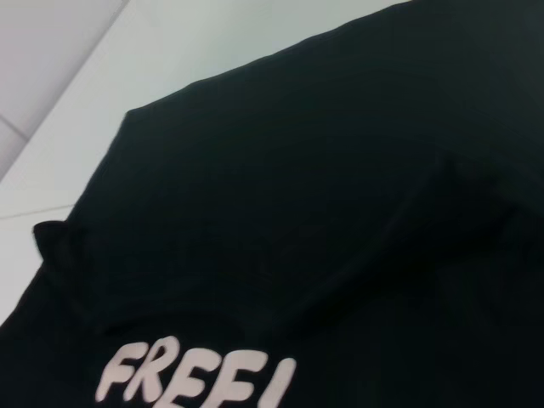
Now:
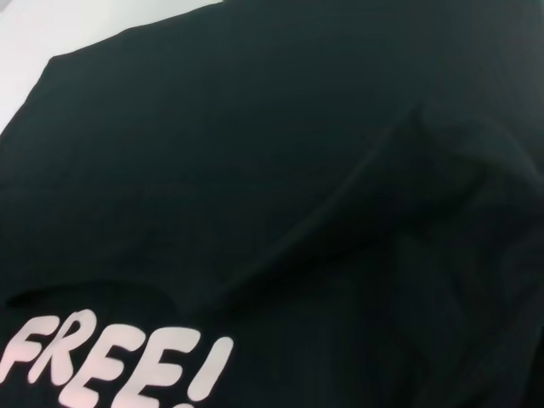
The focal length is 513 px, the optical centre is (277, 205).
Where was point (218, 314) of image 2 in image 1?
[281, 337]
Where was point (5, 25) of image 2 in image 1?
[84, 81]
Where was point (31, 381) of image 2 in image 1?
[126, 399]
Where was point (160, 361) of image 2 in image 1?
[234, 380]
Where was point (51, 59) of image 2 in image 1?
[128, 112]
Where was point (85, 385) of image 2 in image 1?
[172, 401]
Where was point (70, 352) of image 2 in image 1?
[159, 373]
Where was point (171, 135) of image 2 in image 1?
[234, 178]
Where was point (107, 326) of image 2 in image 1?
[188, 350]
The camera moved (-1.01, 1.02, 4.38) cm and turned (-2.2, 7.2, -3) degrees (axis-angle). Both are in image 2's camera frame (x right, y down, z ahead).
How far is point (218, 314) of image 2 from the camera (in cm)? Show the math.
Same point in image 1: (281, 337)
Lens distortion: small
Without the rotation = (281, 337) rotated by (2.2, -7.2, 3) degrees = (210, 315)
Shift in x = 210 - 218 = -8 px, too small to triangulate
Depth ≈ 29.4 cm
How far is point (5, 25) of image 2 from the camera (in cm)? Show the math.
Same point in image 1: (84, 81)
Lens distortion: small
Without the rotation = (84, 81) rotated by (2.2, -7.2, 3) degrees = (12, 40)
Shift in y = 40 - 25 = 15 px
Pixels from centre = 40 - 205 = -165 px
Depth = (focal length * move down - pixels from centre * move ahead) / shift = (513 * 1.02 - (-165) * 4.38) / 15 = (523.26 - (-722.7)) / 15 = 1245.96 / 15 = 83.1 cm
